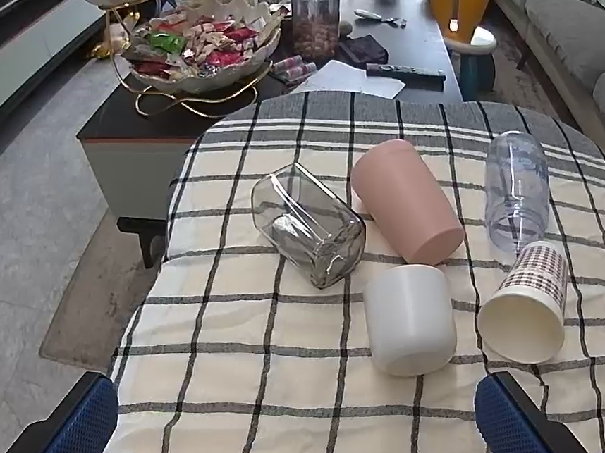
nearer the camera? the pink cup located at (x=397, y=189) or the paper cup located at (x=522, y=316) The paper cup.
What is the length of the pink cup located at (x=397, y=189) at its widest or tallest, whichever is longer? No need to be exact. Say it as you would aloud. Five inches.
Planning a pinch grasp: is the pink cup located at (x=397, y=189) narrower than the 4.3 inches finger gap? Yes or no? Yes.
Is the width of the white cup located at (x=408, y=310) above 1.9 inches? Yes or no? Yes.
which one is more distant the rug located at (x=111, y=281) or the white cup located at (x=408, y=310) The rug.
